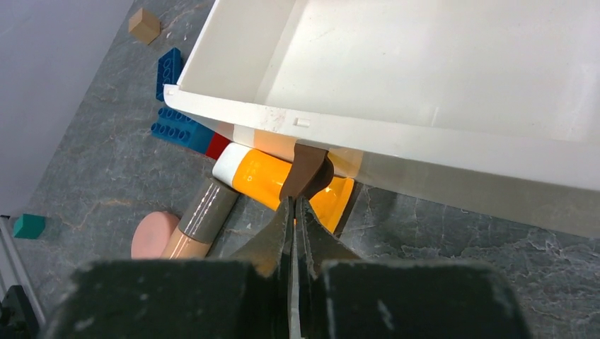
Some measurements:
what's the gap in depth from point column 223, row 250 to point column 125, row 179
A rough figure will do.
115 millimetres
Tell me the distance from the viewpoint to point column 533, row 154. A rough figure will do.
93 millimetres
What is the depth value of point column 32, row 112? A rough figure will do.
532 millimetres
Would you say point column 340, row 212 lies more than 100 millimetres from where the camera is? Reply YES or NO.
YES
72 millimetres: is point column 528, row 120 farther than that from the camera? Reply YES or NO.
YES
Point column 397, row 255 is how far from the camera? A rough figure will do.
175 millimetres
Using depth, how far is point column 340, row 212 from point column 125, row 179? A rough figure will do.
285 millimetres
